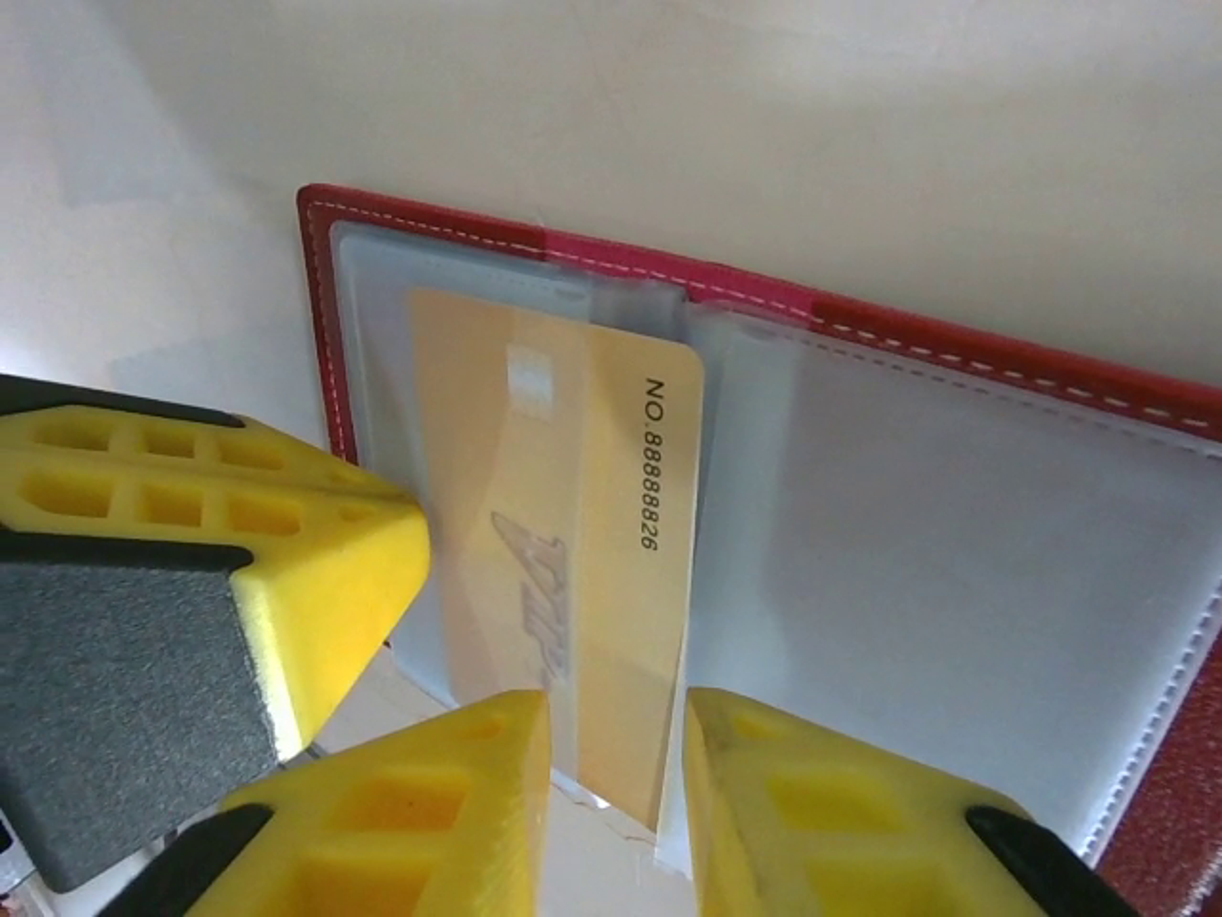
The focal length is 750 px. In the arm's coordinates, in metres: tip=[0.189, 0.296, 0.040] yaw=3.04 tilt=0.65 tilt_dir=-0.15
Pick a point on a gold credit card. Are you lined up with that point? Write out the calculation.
Gold credit card: at (552, 480)
Where the gripper would land if lowered vertically: (708, 639)
Offset right in the image: about -0.025 m
Offset up in the image: about 0.021 m
Image right, in the arm's axes = (cos(yaw), sin(yaw)) = (cos(3.04), sin(3.04)) = (-0.995, 0.101)
Image up, in the arm's axes = (-sin(yaw), cos(yaw)) = (-0.101, -0.995)
Move = offset right * image right + offset up * image up = -0.025 * (-0.995, 0.101) + 0.021 * (-0.101, -0.995) = (0.023, -0.023) m
Target = tip + move = (0.189, 0.296) + (0.023, -0.023) = (0.212, 0.273) m
Distance to move = sqrt(0.023^2 + (-0.023)^2) = 0.033 m
Lined up (within 0.02 m)? 0.033 >= 0.02, so no
